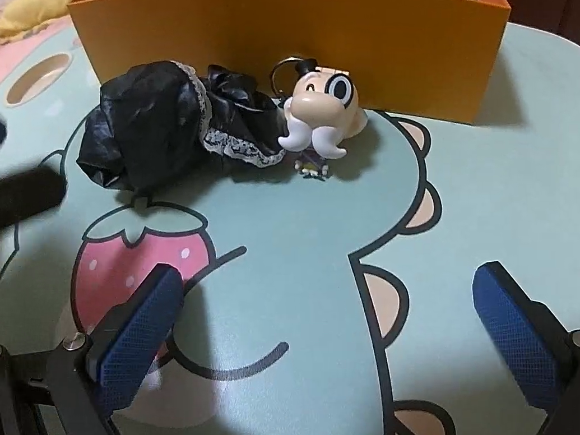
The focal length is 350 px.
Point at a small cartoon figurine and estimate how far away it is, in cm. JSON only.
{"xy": [323, 111], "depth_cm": 12.9}
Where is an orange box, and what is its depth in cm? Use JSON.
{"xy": [410, 14], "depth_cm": 13.1}
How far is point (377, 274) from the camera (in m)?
0.12
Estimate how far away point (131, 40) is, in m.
0.16
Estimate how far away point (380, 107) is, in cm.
17.5
